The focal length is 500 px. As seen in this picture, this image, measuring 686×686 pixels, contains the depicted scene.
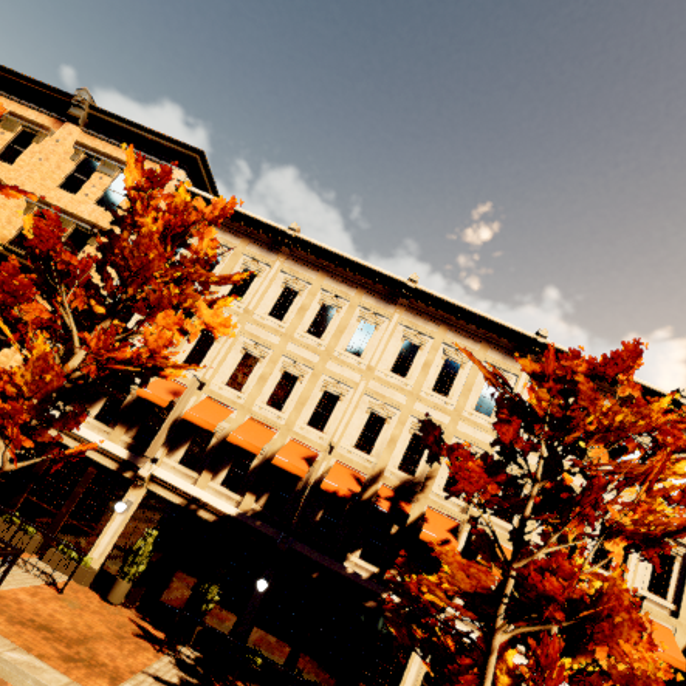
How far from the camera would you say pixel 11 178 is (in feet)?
66.0

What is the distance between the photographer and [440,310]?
18369 mm

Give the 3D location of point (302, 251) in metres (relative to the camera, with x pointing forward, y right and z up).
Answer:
(19.27, -1.55, 3.55)

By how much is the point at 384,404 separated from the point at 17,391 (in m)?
10.6

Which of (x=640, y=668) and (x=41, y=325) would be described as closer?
(x=640, y=668)

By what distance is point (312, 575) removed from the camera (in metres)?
15.0

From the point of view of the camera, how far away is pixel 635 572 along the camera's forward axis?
15.2m

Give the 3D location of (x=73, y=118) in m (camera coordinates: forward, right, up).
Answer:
(20.89, -11.26, 9.39)

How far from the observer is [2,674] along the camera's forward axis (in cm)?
854

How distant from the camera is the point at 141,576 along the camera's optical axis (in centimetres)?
1511

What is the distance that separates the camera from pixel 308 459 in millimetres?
16039

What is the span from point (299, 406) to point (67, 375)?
7625mm

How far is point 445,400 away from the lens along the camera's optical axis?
56.7ft

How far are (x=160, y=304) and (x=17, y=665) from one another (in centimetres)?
720

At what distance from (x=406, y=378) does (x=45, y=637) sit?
12116 mm

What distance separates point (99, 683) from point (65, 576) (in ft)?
19.0

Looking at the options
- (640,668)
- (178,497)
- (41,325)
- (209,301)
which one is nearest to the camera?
(640,668)

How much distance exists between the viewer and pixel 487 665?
30.7 feet

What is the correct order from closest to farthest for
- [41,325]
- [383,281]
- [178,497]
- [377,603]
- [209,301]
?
[41,325] < [209,301] < [377,603] < [178,497] < [383,281]

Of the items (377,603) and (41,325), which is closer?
(41,325)

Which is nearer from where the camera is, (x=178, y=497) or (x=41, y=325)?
(x=41, y=325)

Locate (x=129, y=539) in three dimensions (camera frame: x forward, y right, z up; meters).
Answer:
(15.55, -6.65, -6.13)

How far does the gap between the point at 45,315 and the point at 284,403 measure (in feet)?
27.3
